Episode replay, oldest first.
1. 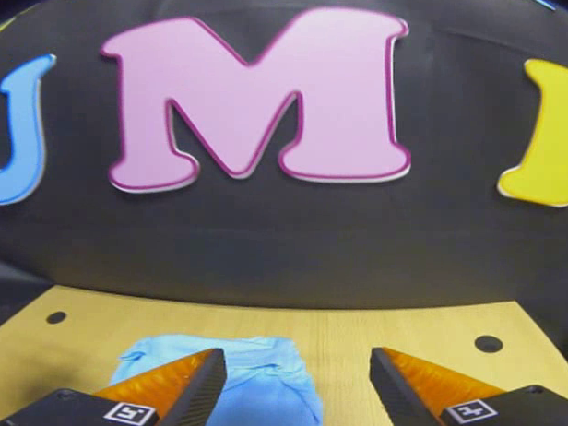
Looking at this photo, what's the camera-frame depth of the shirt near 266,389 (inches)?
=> approx. 12.2 inches
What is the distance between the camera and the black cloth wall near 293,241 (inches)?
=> approx. 16.0 inches
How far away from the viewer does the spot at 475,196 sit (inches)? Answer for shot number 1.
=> approx. 13.0 inches
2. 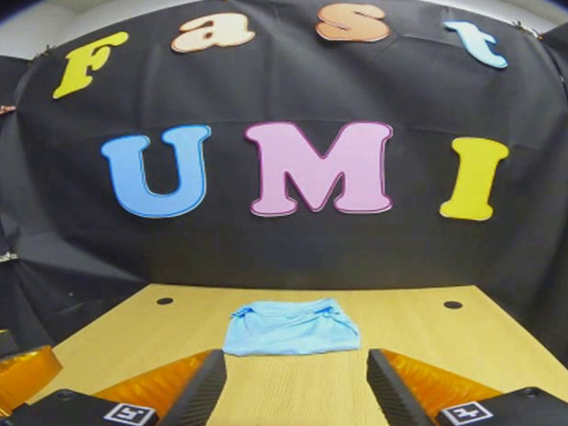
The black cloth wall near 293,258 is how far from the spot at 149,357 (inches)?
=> approx. 19.9 inches
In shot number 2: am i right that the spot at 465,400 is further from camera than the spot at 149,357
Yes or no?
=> no
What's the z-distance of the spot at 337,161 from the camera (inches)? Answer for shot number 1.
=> approx. 12.9 inches
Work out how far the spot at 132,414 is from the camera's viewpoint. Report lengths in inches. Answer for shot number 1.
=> approx. 2.2 inches
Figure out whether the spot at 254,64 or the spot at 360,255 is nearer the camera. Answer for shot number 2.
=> the spot at 254,64
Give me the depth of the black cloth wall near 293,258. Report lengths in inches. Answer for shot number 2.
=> approx. 31.5 inches
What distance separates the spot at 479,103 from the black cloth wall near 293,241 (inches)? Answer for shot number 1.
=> approx. 13.9 inches
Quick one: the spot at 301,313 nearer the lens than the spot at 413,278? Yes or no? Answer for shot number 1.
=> no
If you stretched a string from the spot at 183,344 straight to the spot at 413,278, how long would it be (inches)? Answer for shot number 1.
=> approx. 16.6 inches
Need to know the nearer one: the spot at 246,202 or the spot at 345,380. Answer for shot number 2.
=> the spot at 345,380
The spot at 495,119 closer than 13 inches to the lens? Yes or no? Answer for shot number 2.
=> no
